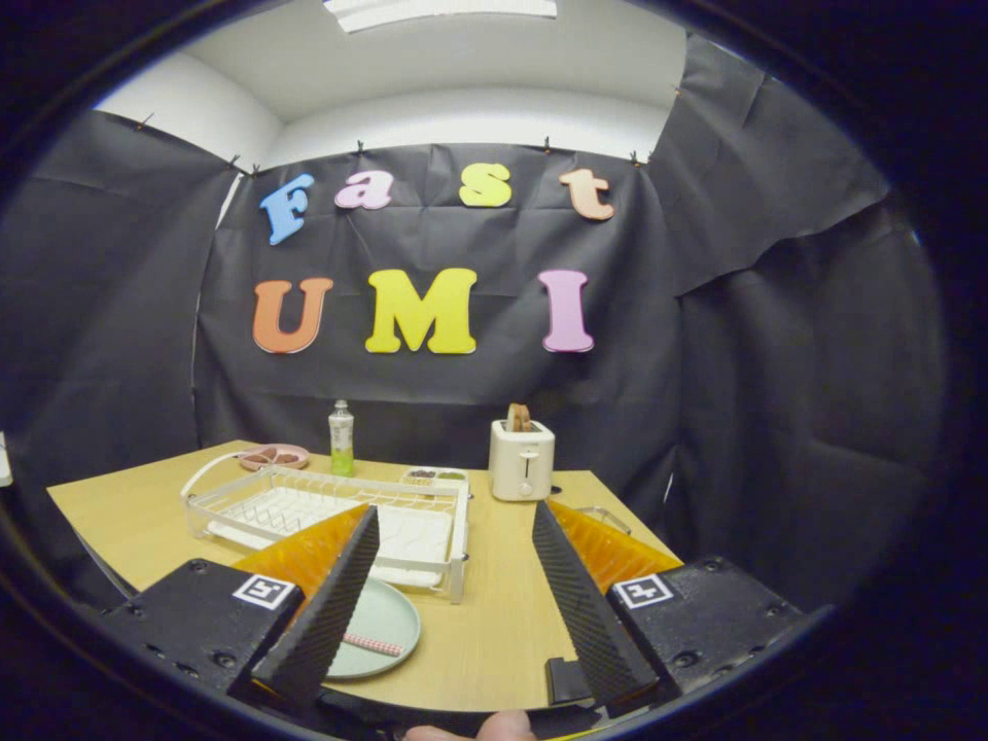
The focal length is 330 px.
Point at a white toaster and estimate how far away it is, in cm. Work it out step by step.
Position in the image: (523, 460)
Edges: (489, 459), (553, 462)
Span in pixels = sqrt((553 - 489)^2 + (462 - 459)^2) = 64 px
Actual span ≈ 13.2 cm
Depth = focal length * actual span / span in pixels = 330 * 13.2 / 64 = 68.1 cm
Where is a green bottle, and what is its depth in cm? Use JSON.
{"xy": [342, 437], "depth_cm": 74.9}
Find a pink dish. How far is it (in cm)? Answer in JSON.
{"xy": [273, 456], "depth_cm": 79.0}
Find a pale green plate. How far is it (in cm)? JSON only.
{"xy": [385, 618], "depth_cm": 24.4}
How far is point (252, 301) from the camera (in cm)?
102.0
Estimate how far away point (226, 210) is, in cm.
100.8
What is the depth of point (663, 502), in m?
0.938
